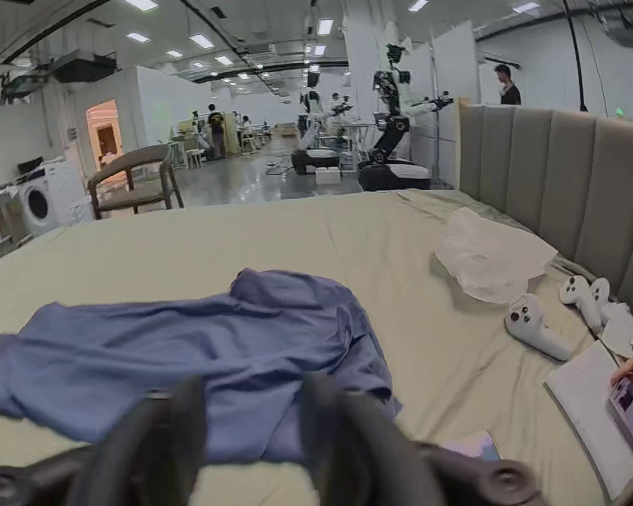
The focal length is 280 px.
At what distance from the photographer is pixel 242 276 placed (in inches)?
17.84

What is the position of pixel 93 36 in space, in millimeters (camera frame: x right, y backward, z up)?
(-5784, -4551, 6263)

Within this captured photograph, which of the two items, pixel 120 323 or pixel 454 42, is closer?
pixel 120 323

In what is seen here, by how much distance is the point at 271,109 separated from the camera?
7041mm

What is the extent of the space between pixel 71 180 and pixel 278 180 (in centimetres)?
278.4

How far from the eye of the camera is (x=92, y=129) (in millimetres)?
5735

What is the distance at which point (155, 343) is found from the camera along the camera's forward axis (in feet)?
1.186

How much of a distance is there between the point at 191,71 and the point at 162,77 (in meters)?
0.883

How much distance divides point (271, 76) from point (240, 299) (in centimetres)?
829.8

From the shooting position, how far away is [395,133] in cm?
254.7

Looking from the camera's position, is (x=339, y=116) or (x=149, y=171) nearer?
(x=339, y=116)

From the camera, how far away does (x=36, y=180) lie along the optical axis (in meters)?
1.826

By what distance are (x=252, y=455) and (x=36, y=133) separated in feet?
30.009

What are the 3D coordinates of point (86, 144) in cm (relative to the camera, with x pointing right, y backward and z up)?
(-635.7, -577.2, 323.3)

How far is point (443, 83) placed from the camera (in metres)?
2.725

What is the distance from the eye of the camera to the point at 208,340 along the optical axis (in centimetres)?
36.7

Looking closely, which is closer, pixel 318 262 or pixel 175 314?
pixel 175 314

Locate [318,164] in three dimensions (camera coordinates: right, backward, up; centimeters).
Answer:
(5.8, -396.9, 127.2)

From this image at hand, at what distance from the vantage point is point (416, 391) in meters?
0.305

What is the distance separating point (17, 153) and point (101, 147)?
8.585ft

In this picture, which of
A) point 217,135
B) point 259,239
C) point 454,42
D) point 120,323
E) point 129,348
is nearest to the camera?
point 129,348

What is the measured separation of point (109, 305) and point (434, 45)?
3853 millimetres

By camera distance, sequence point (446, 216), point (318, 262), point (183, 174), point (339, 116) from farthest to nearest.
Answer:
point (183, 174), point (339, 116), point (446, 216), point (318, 262)
